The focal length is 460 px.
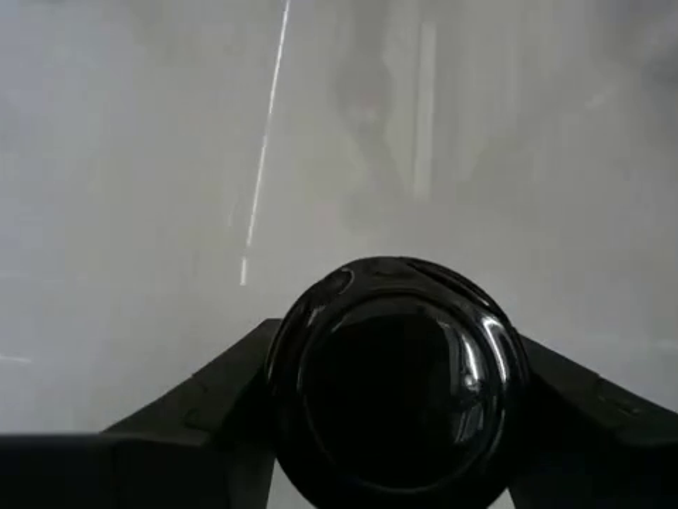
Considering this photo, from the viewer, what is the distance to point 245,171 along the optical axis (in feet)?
0.970

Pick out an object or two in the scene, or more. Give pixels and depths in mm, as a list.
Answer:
- round black lid (396, 371): 76 mm

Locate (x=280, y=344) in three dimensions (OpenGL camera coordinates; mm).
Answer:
(-10, -16, -80)

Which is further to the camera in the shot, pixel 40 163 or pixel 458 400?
pixel 40 163

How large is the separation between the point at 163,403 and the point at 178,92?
0.934 ft

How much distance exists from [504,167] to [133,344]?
263mm

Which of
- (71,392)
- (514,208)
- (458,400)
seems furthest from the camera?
(514,208)

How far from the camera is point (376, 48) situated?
1.082 ft

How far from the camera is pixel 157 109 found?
0.301m

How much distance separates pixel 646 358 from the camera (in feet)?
0.944

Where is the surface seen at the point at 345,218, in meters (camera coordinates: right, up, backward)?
(0.004, 0.023, -0.294)

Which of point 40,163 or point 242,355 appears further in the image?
point 40,163

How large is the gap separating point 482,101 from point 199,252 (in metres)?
0.221

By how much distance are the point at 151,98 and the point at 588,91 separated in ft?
1.022

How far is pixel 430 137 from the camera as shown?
1.032 ft

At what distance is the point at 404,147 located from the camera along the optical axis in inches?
12.24

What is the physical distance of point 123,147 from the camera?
11.50 inches

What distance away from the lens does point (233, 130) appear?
0.302m
